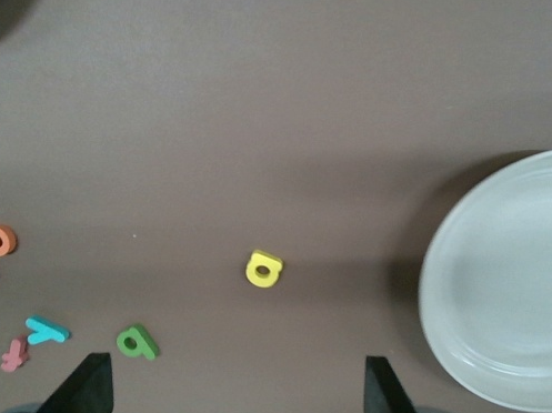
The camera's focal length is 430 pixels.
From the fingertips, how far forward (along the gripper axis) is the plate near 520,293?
Around 151 millimetres
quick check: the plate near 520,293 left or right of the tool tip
Right
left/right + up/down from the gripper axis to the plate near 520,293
Right: 199 millimetres, then down: 21 millimetres
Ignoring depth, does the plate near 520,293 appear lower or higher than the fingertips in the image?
Higher
